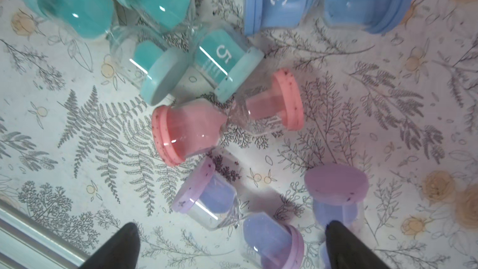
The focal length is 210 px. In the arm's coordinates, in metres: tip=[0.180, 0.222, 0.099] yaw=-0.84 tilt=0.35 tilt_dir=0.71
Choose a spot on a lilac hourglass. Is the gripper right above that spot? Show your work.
Lilac hourglass: pixel (217, 199)
Spot straight below the gripper: (231, 164)
Error right in the image: about -0.010 m
Error up in the image: about -0.013 m
Image right, in the arm's axes = (cos(yaw), sin(yaw)) = (cos(-0.84), sin(-0.84)) = (0.667, -0.745)
Image up, in the arm's axes = (-sin(yaw), cos(yaw)) = (0.745, 0.667)
Move = error right * image right + error up * image up = -0.010 * (0.667, -0.745) + (-0.013) * (0.745, 0.667) = (-0.016, -0.001) m
Goal = tip + move = (0.180, 0.222) + (-0.016, -0.001) = (0.164, 0.221) m
Distance to move = sqrt((-0.016)^2 + (-0.001)^2) = 0.016 m
Lined up (within 0.02 m)? 0.016 < 0.02, so yes
